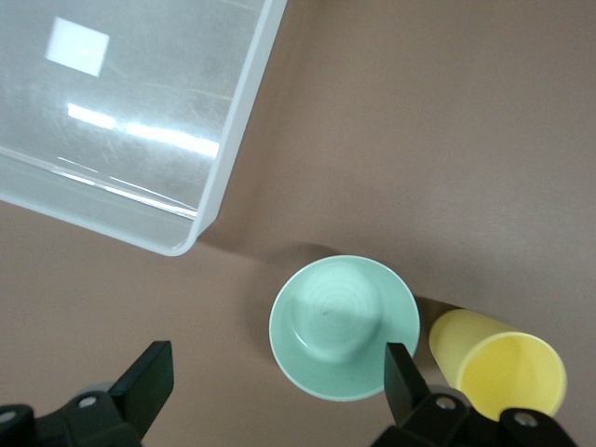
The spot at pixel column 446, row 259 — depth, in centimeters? Approximately 32.8 centimeters.
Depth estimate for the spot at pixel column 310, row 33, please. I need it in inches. 12.0 inches or so.
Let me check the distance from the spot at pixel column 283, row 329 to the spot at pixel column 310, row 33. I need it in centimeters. My estimate is 25.5 centimeters.
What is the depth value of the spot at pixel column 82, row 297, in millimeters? The camera is 323 millimeters from the spot at pixel column 82, row 297.
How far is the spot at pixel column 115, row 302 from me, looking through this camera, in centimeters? Maybe 32.4 centimeters.
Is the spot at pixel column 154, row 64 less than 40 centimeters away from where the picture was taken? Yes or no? Yes
